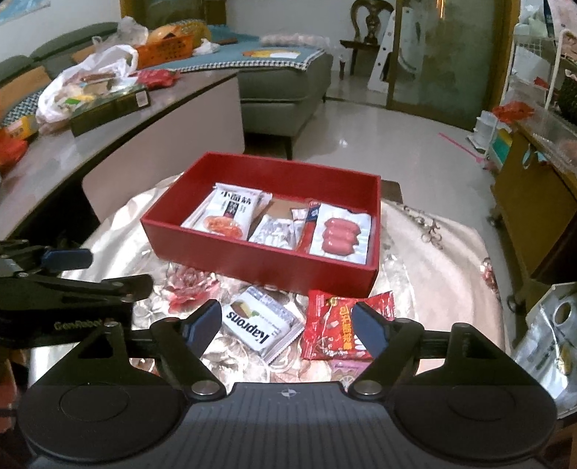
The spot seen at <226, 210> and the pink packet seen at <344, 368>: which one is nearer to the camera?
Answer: The pink packet.
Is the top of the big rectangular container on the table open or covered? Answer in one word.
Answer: Open
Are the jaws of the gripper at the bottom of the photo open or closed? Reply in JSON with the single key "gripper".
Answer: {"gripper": "open"}
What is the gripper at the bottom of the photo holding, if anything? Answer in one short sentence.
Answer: The gripper is not holding anything.
